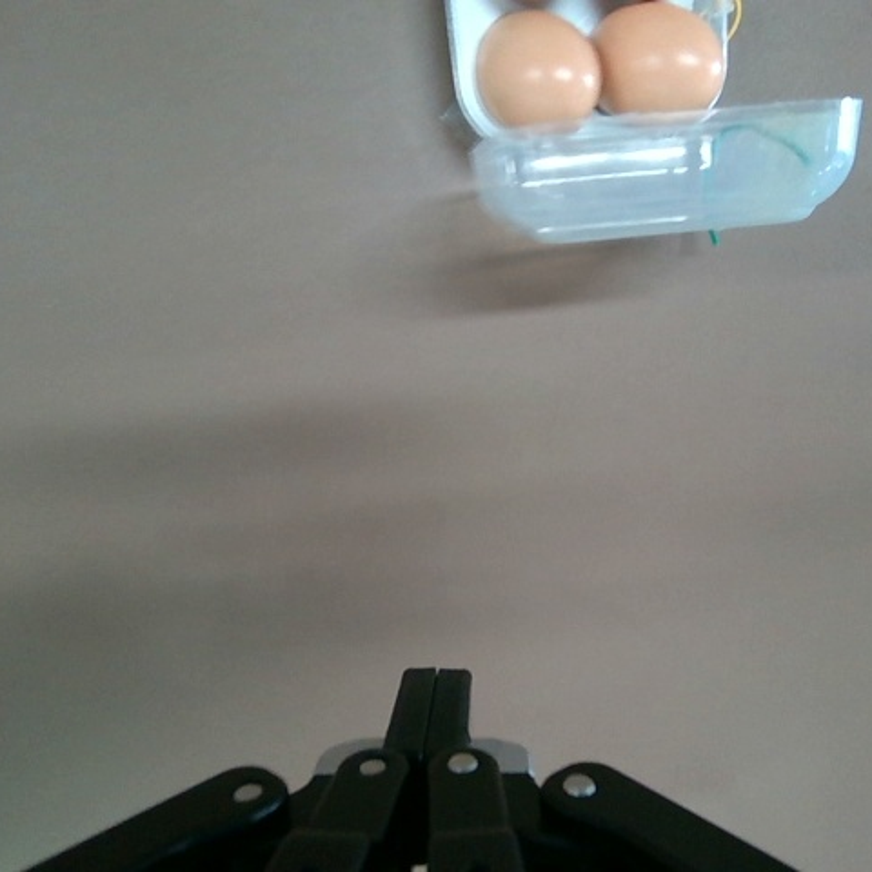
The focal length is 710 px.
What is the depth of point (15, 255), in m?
0.289
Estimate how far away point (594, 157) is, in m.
0.257
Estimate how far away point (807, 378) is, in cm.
34.4
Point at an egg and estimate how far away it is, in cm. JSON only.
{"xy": [538, 68], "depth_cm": 25.2}
